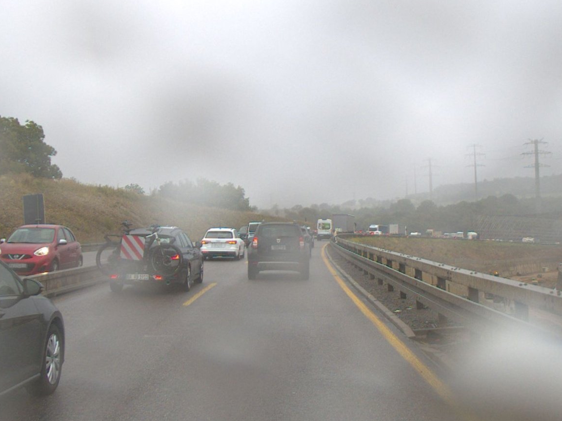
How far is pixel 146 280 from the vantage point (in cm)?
1657

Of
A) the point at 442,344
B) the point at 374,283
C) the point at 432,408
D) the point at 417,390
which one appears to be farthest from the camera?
the point at 374,283

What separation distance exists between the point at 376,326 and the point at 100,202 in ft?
23.4

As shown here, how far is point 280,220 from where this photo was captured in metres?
22.2

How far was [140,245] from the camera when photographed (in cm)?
1663

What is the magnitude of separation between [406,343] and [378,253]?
9.13 metres

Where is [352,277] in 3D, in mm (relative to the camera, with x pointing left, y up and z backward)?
(-2018, -1807, -21947)

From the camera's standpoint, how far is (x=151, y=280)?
16.6 m

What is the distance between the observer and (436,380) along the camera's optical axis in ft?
25.4

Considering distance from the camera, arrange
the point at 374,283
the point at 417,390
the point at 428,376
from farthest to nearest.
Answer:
1. the point at 374,283
2. the point at 428,376
3. the point at 417,390

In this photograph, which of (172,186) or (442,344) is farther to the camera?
(172,186)

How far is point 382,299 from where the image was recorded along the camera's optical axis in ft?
51.2

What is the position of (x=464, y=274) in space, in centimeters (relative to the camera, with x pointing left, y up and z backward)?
(-234, -78, -1001)

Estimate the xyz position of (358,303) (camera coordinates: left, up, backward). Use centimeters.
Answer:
(-152, -175, -1542)

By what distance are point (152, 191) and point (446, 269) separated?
7756 millimetres

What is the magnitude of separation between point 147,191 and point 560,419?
1210 centimetres

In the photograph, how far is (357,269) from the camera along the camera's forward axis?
26473 mm

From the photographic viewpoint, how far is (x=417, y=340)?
1071 cm

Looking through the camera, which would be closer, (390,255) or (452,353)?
(452,353)

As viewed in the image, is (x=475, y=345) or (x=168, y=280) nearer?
(x=475, y=345)

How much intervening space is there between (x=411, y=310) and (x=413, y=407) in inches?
272

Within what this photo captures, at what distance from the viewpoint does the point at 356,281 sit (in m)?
20.9

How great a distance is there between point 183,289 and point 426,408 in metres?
10.5
